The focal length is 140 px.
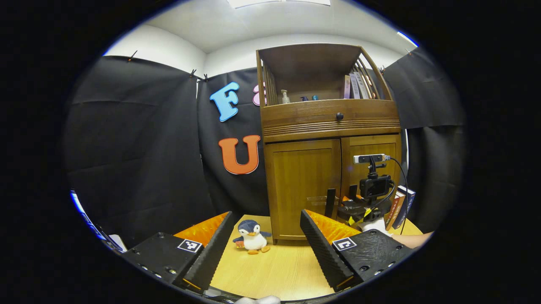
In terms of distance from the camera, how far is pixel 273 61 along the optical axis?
0.551 m

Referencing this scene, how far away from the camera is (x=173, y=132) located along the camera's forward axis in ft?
2.290

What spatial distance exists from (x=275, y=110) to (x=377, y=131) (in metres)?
0.360

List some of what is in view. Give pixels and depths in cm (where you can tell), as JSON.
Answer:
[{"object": "pump bottle", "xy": [285, 96], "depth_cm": 69.5}, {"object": "cabinet", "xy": [329, 126], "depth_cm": 38.8}, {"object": "worktop", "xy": [274, 270]}]

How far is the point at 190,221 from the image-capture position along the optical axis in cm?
70.2

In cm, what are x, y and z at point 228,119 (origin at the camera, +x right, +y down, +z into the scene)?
(-29.2, -28.4, 90.1)

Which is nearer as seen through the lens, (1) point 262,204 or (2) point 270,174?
(2) point 270,174

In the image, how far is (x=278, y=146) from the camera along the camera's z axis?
1.494 ft

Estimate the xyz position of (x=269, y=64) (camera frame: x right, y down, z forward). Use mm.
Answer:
(2, -552, 583)

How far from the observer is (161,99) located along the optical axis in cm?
59.0

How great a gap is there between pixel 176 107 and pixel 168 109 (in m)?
0.070

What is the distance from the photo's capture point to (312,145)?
0.422 metres

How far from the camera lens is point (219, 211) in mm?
959

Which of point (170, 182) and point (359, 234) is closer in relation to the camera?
point (359, 234)

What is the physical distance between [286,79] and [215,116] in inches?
22.94

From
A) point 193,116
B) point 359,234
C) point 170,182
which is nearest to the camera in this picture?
point 359,234

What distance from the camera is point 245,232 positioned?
46.9 cm

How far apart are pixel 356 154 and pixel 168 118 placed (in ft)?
3.297
